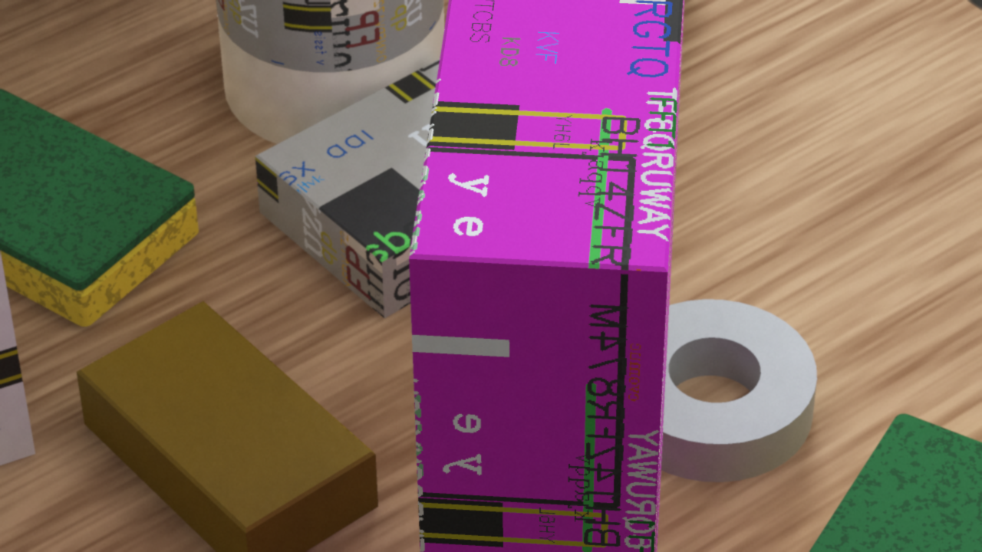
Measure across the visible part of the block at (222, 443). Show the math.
Actual size ≈ 5.9 cm
Edges: (165, 502), (287, 376)
Size in the image = √((287 − 165)² + (502 − 376)²) = 175 px
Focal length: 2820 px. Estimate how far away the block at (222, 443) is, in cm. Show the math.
Distance from the camera = focal length × actual size ÷ size in the image = 2820 × 5.9 ÷ 175 = 95.1 cm
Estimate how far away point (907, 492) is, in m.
0.93
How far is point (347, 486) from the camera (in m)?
0.93
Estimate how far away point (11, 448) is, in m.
0.97
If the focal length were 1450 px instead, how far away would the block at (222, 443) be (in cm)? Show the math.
Distance from the camera = focal length × actual size ÷ size in the image = 1450 × 5.9 ÷ 175 = 48.9 cm
